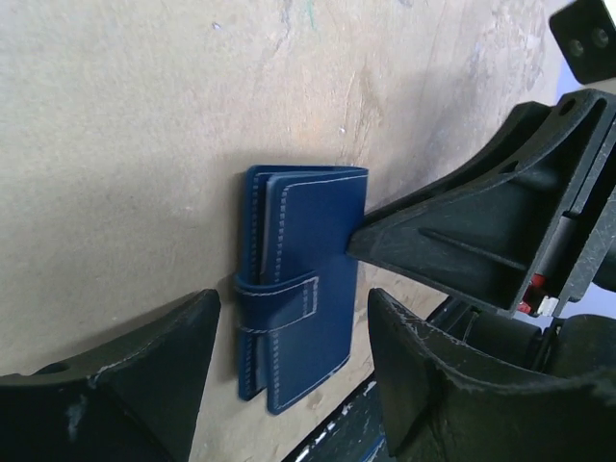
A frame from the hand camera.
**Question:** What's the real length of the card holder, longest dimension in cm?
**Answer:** I make the card holder about 11.0 cm.

